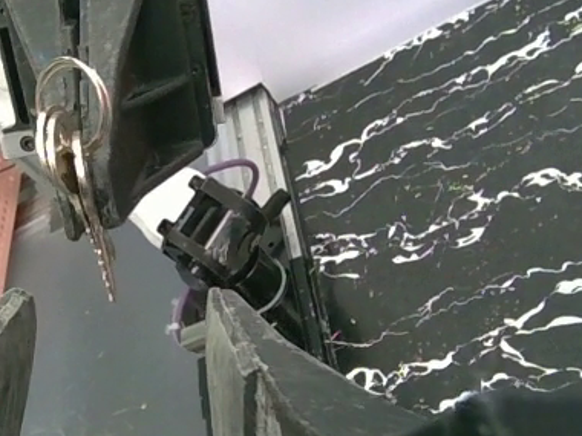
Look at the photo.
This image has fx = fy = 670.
Question: Quick one: the spot at [89, 251] nearer the lens than the key @ [91, 227]? Answer yes or no.
Answer: No.

Question: Which of the spot at [276, 146] and the spot at [161, 410] is at the front, depth-wise?
Answer: The spot at [161, 410].

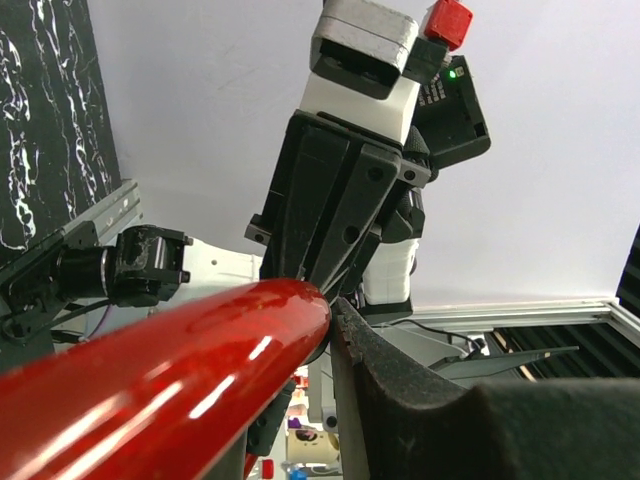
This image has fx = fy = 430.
Question: Quick one: the spot at [626, 103] nearer the lens than the spot at [357, 251]? Answer yes or no.
Answer: No.

Question: Which of the spot at [249, 153] and the spot at [564, 450] is at the front, depth-wise?
Answer: The spot at [564, 450].

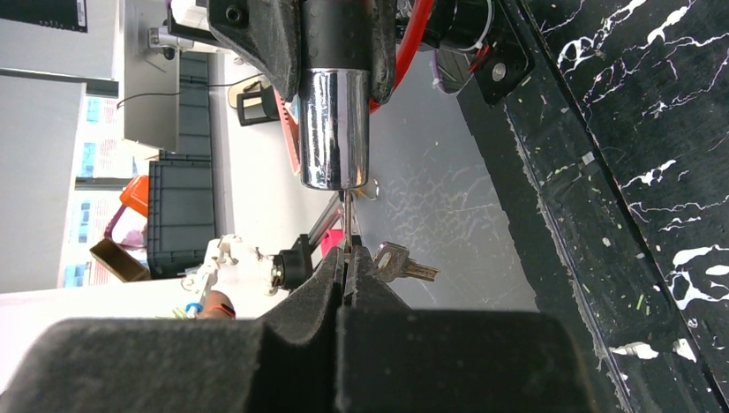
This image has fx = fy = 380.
Question: Quick one: the spot at [424, 54] nearer the lens than the spot at [291, 251]? Answer yes or no.
Answer: Yes.

Question: Which of the spot at [274, 184] and the spot at [663, 201] is at the front, depth-wise?
Answer: The spot at [663, 201].

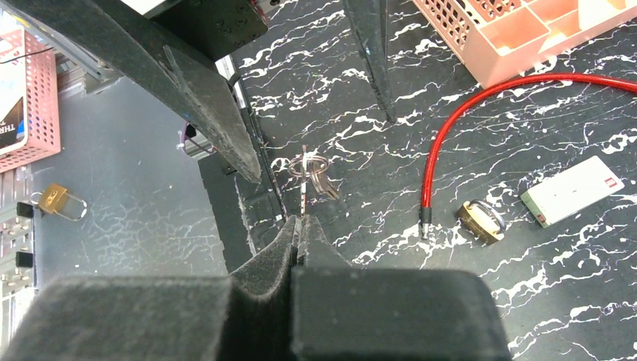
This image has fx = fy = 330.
Question: Quick one: the spot at [419, 164] nearer the lens than the spot at [95, 68]? Answer yes or no.
Answer: Yes.

